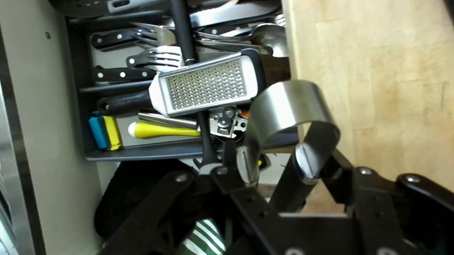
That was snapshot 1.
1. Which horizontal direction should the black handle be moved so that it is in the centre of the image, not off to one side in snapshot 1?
right
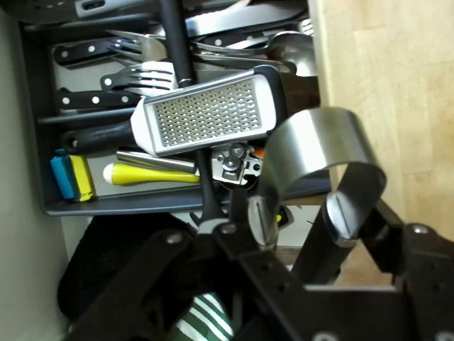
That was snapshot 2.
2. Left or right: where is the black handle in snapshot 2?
left
